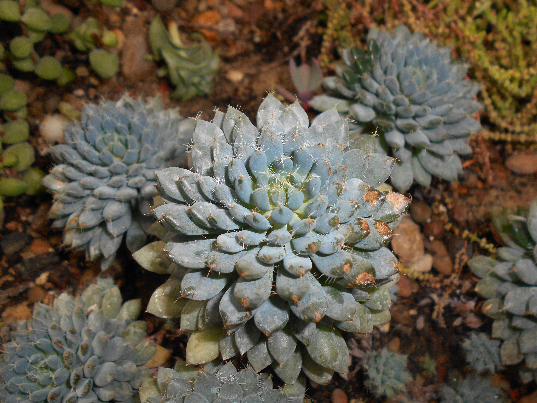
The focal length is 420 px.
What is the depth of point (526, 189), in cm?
25.3
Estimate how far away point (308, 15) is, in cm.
27.3
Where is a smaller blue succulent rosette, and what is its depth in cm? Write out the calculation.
Position in the image: (113, 173)
Edge pixels: (74, 247), (153, 99)
Size in the image = √((153 - 74)² + (247 - 99)²) = 168 px
True size ≈ 7.9 cm
Depth = focal length × true size / size in the image = 420 × 7.9 / 168 = 19.8 cm
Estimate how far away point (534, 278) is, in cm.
19.0
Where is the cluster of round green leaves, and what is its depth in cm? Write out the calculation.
Position in the image: (95, 53)
Edge pixels: (82, 23), (114, 75)
Size in the image = √((114 - 82)² + (75 - 23)²) = 61 px
True size ≈ 3.5 cm
Depth = focal length × true size / size in the image = 420 × 3.5 / 61 = 24.1 cm
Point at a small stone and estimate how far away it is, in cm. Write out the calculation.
Position in the image: (136, 51)
Edge pixels: (131, 15), (139, 80)
Size in the image = √((139 - 131)² + (80 - 15)²) = 65 px
True size ≈ 4.0 cm
Depth = focal length × true size / size in the image = 420 × 4.0 / 65 = 25.8 cm
